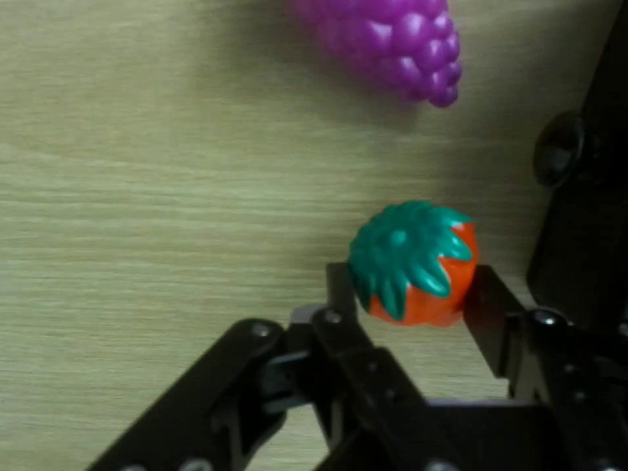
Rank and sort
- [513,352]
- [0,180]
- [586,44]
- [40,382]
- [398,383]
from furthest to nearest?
1. [40,382]
2. [0,180]
3. [586,44]
4. [513,352]
5. [398,383]

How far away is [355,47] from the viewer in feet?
0.485

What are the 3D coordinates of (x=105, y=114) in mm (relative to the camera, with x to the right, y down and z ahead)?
(-87, -51, 204)

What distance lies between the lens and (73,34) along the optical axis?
19.3cm

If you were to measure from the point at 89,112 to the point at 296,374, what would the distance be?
0.152 meters

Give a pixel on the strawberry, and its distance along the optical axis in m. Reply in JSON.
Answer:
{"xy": [414, 263], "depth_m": 0.150}

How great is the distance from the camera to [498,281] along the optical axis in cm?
14.8

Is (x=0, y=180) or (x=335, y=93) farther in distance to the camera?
(x=0, y=180)

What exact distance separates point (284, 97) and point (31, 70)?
10.5 cm

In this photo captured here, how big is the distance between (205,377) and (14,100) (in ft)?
0.560

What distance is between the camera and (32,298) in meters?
0.242

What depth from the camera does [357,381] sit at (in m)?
0.092

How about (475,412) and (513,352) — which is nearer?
(475,412)

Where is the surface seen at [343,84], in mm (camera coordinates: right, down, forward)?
(12, -59, 188)

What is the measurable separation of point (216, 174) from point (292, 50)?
6.0 centimetres

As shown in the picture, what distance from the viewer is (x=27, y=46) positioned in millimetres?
197

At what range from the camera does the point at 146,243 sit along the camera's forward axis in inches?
8.82

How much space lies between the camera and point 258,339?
11.4 centimetres
